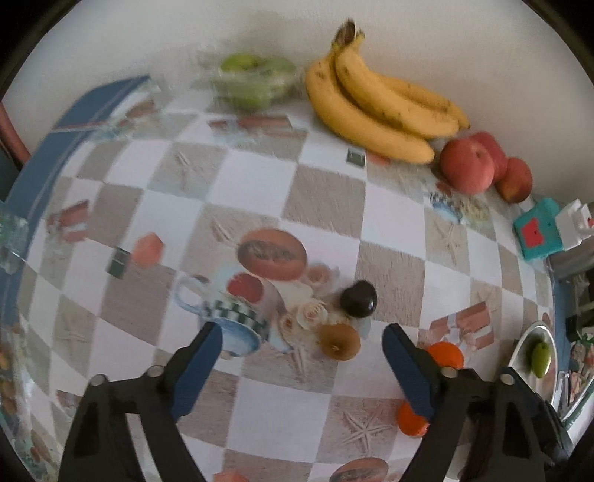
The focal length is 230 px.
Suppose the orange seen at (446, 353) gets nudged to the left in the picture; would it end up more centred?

Yes

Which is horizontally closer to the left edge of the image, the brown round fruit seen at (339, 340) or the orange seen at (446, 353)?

The brown round fruit

